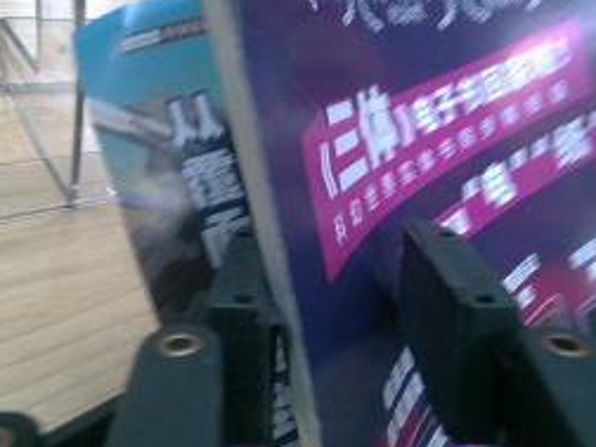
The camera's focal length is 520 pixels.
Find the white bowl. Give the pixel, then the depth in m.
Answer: I can't find the white bowl in this picture.
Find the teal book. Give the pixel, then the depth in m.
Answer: (164, 164), 0.137 m
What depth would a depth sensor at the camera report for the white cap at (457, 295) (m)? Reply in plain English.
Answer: No white cap in view, so I can't say.
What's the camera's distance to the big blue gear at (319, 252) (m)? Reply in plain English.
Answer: I'd need a view that shows the big blue gear, and this one doesn't.
